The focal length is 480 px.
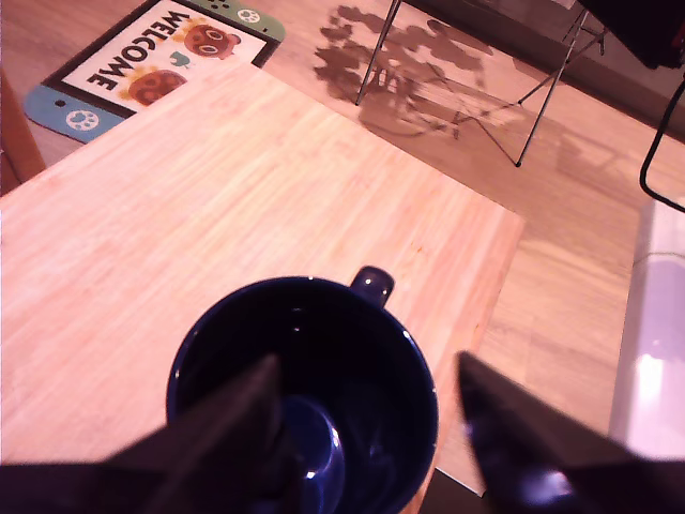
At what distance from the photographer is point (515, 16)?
2.016m

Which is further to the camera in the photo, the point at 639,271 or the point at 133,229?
the point at 639,271

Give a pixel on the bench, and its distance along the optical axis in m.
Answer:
[162,214], 0.281 m

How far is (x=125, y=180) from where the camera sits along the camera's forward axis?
288mm

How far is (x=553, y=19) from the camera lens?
196.8 cm

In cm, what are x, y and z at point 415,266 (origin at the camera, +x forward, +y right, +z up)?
(30.9, 4.5, -0.3)

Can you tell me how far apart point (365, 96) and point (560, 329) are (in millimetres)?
968

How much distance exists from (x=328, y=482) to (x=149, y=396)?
90 millimetres

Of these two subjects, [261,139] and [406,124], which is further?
[406,124]

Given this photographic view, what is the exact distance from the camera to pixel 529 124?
6.037ft

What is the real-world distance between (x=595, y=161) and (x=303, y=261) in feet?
6.070

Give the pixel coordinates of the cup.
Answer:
(305,391)

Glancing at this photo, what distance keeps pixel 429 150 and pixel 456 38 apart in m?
0.813

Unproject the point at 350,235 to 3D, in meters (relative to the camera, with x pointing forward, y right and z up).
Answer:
(0.309, 0.003, 0.017)

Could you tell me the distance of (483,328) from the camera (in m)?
0.296

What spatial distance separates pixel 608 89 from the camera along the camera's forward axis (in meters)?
2.091

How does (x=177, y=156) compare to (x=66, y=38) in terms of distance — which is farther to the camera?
(x=66, y=38)

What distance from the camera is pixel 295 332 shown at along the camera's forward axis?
0.610 ft

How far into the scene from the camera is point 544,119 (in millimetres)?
1897
